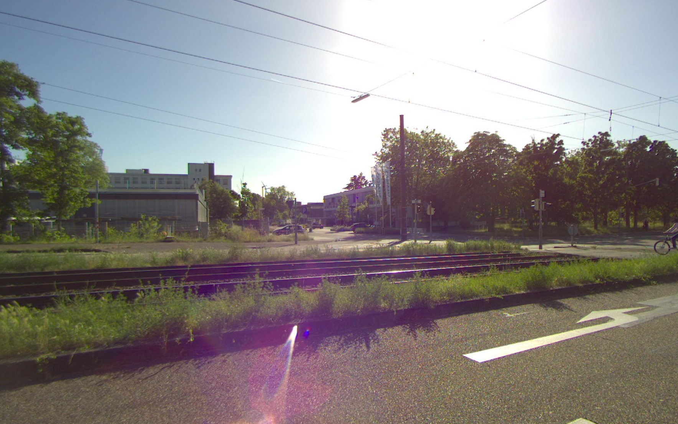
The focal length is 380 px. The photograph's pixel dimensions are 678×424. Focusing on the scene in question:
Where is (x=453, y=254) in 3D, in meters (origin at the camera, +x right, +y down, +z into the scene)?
(4.84, 1.74, 15.89)

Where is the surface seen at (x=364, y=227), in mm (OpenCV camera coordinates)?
(3827, 2169, 55985)

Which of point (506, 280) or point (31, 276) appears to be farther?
point (31, 276)

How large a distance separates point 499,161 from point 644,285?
40257mm

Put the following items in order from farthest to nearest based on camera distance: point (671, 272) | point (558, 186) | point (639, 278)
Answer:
point (558, 186) → point (671, 272) → point (639, 278)

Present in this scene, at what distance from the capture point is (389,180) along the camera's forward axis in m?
63.3

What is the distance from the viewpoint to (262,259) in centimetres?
1251

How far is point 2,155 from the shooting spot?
22.5m

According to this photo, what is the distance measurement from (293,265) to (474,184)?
3745 centimetres

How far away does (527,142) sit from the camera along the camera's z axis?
4684cm

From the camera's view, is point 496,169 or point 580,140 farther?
point 580,140

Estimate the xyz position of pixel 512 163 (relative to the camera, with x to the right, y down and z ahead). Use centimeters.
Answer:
(2309, -611, 4994)

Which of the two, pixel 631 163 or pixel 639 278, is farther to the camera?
pixel 631 163

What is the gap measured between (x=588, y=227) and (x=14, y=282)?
61.4m

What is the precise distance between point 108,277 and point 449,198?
1802 inches

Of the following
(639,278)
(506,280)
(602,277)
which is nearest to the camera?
(506,280)

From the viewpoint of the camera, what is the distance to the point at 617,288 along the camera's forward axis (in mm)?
8128

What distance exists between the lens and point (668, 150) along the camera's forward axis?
64259 millimetres

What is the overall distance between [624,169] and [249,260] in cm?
6626

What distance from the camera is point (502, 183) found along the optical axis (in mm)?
44383

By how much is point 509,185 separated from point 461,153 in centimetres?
726

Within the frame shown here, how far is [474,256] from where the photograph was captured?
565 inches

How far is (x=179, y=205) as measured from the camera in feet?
145
